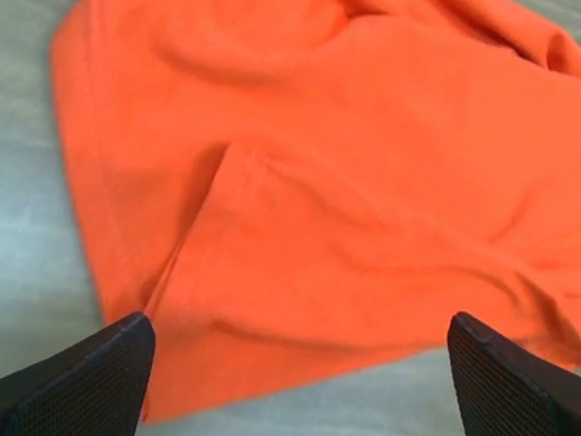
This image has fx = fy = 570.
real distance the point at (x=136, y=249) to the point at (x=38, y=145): 52mm
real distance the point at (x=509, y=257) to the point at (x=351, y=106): 101mm
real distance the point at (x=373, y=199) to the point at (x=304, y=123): 45mm
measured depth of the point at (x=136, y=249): 222mm
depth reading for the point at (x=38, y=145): 216mm
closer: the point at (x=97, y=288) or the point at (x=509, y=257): the point at (x=97, y=288)
